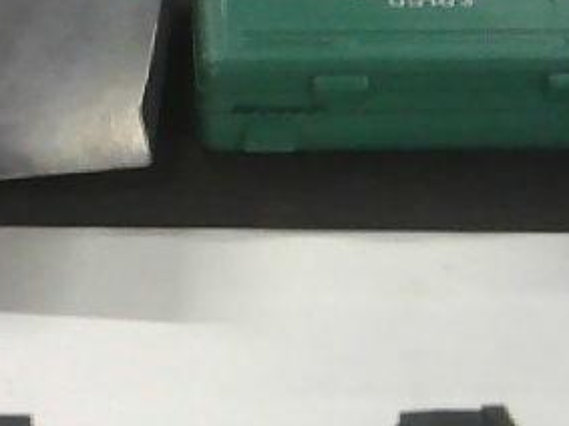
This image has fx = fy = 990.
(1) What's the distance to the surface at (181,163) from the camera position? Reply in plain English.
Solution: The image puts the surface at (181,163) at a depth of 27.3 in.
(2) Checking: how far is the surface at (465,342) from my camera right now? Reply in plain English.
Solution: Looking through the camera, the surface at (465,342) is about 23.9 in away.
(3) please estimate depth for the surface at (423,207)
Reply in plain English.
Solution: The distance from the camera to the surface at (423,207) is 27.6 in.
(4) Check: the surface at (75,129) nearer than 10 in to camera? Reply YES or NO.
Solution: NO.
